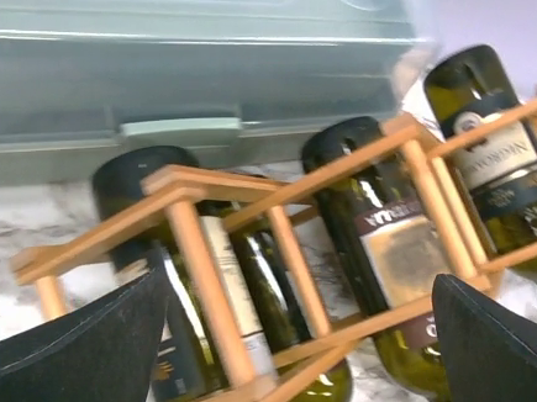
<question>Which sideways move, left or right, lines the gripper up with the wine bottle seen at <382, 232>?</question>
<answer>right</answer>
<question>Relative to the wine bottle seen at <382, 232>, is the wine rack seen at <252, 396> on the left or the right in the image?</question>
<answer>left</answer>
<question>Is the wine bottle seen at <382, 232> down or up from the wine rack seen at <252, 396>, going by the image?</question>
<answer>up</answer>
<question>If the gripper moves 0.1m straight forward, do its fingertips undershoot the position level with the wine bottle seen at <382, 232>? Return a boolean.</question>
<answer>true</answer>
<question>is the wine rack seen at <252, 396> closer to the camera than the wine bottle seen at <382, 232> or farther? one word please</question>
<answer>closer</answer>
